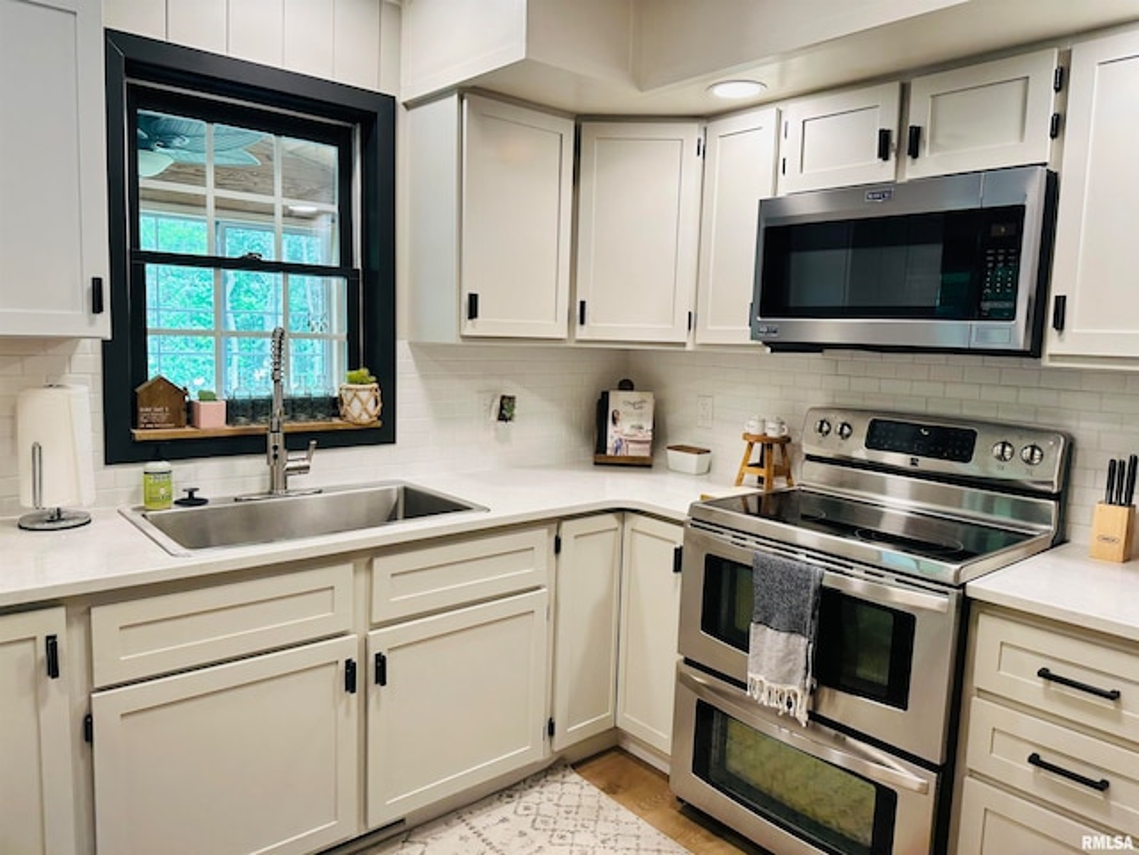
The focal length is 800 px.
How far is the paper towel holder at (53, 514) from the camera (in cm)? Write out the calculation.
Endpoints: (38, 442), (38, 531)
Real size ≈ 22.0 cm
Size in the image = 531 - 442 = 89 px
Depth = focal length × real size / size in the image = 800 × 22.0 / 89 = 197.8 cm
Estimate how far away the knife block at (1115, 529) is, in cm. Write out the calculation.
Endpoints: (1111, 503), (1111, 563)
Real size ≈ 14.7 cm
Size in the image = 563 - 503 = 60 px
Depth = focal length × real size / size in the image = 800 × 14.7 / 60 = 196.0 cm
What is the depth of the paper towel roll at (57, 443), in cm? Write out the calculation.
Endpoints: (51, 386), (58, 508)
Real size ≈ 29.2 cm
Size in the image = √((58 - 51)² + (508 - 386)²) = 122 px
Depth = focal length × real size / size in the image = 800 × 29.2 / 122 = 191.5 cm
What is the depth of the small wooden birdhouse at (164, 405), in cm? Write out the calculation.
Endpoints: (159, 374), (159, 429)
Real size ≈ 15.6 cm
Size in the image = 429 - 374 = 55 px
Depth = focal length × real size / size in the image = 800 × 15.6 / 55 = 226.9 cm
